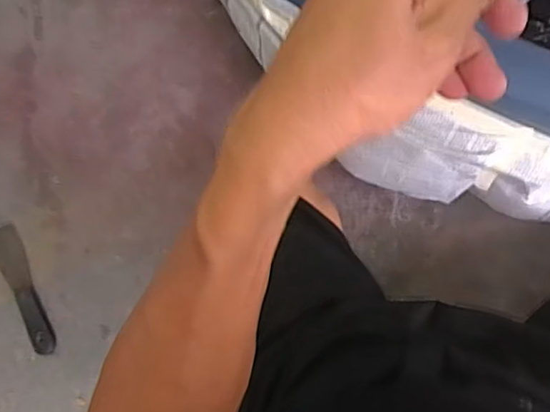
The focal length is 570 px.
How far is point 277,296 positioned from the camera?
55.6 centimetres

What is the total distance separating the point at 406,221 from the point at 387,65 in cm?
59.2

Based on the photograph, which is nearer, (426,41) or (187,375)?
(426,41)

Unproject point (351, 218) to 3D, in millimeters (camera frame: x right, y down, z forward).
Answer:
(109, 20, 811)

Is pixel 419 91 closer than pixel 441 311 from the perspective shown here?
Yes

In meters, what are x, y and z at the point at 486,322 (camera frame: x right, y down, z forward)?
(0.232, 0.129, 0.614)

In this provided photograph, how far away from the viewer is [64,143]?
0.860 m

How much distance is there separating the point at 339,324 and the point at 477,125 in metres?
0.263

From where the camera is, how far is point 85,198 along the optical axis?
85.2 cm

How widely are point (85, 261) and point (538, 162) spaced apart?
61.9cm

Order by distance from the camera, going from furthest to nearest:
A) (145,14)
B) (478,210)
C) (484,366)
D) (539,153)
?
(145,14), (478,210), (539,153), (484,366)

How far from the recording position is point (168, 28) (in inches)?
34.17

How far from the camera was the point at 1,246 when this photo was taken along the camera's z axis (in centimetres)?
85.9

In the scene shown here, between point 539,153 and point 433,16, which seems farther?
point 539,153

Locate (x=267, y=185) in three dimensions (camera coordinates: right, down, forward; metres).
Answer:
(-0.003, -0.008, 0.245)

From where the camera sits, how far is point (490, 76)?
284 millimetres

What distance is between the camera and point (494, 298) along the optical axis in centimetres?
75.6

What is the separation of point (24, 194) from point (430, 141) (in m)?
0.590

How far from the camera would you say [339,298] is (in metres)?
0.559

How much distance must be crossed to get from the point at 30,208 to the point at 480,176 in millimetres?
632

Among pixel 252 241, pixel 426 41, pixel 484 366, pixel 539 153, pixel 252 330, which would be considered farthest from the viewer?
pixel 539 153

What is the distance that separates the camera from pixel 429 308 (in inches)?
24.29

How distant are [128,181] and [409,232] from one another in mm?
421
